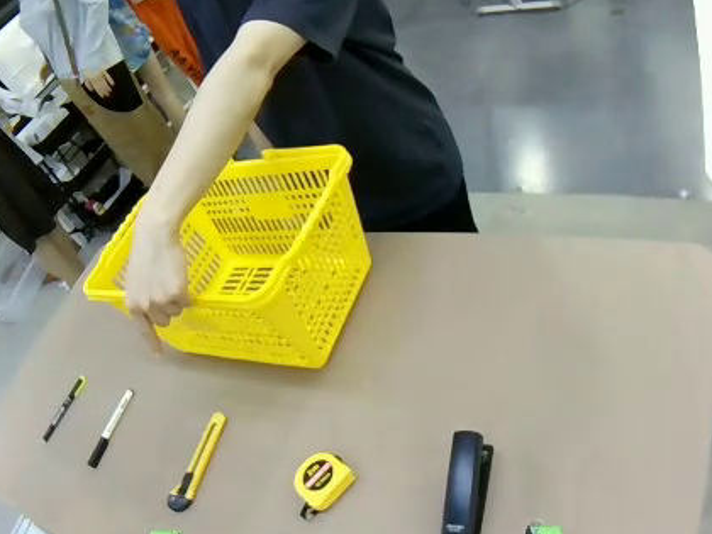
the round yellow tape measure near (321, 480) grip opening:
2.4 inches
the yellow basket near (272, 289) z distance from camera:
25.1 inches
